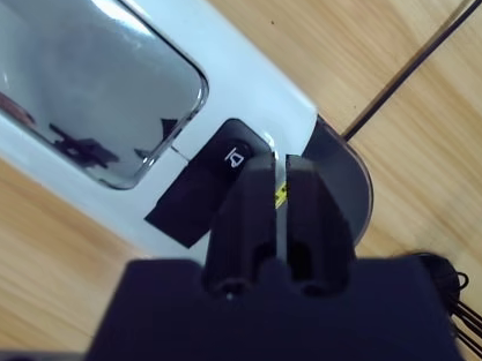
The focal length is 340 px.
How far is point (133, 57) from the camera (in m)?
0.11
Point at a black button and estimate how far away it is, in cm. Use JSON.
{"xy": [185, 211], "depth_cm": 11.8}
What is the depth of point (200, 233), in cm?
12.1
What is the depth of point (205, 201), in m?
0.12
